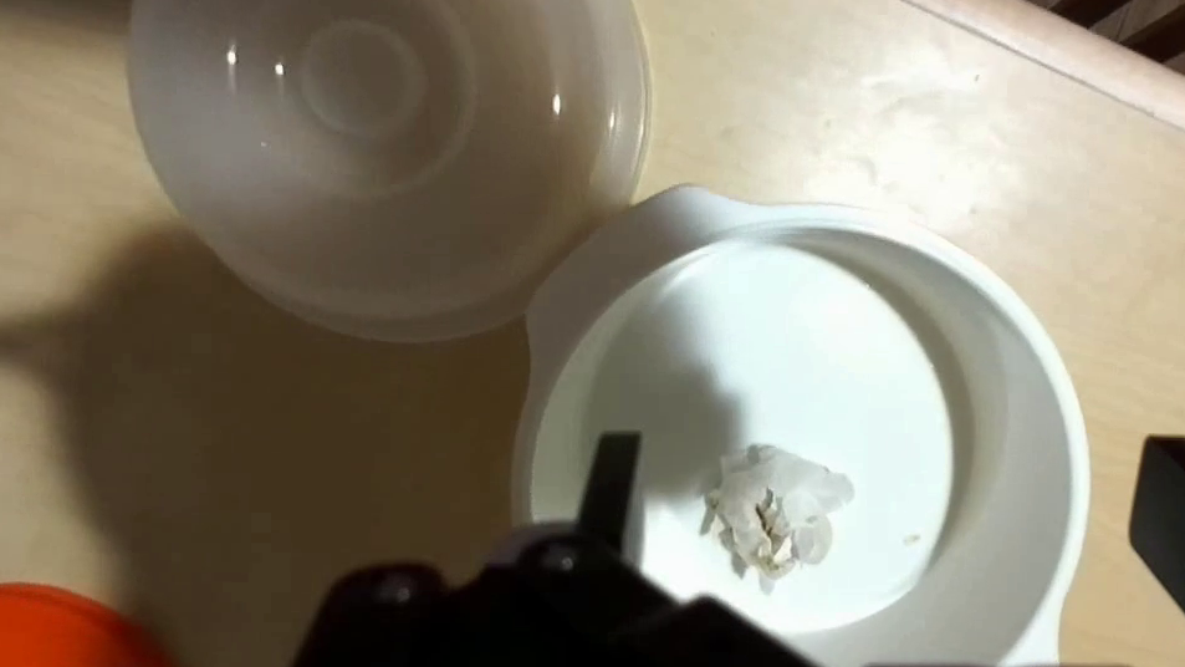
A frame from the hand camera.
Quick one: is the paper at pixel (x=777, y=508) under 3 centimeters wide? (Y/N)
N.

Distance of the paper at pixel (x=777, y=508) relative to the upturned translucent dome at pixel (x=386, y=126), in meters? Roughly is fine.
They're about 0.22 meters apart.

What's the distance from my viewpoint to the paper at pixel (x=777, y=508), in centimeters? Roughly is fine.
Depth: 41 centimeters.

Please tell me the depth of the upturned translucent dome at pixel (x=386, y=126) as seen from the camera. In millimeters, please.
I'd say 336 millimeters.

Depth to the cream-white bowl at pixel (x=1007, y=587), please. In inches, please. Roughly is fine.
The cream-white bowl at pixel (x=1007, y=587) sits about 15 inches away.

